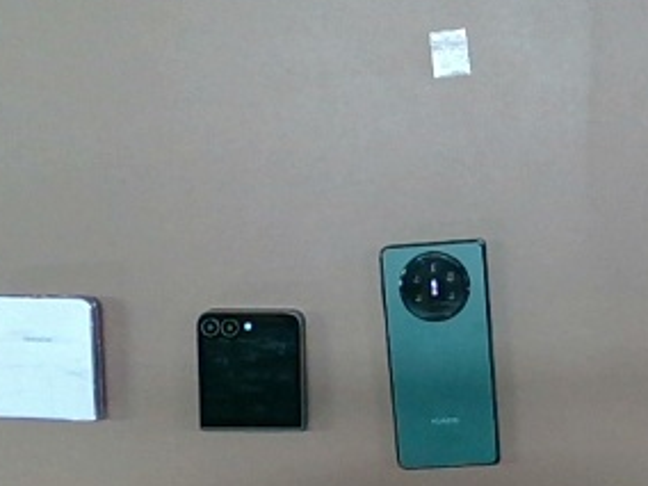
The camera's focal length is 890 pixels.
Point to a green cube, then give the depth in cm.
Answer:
The camera can't see the green cube from here.
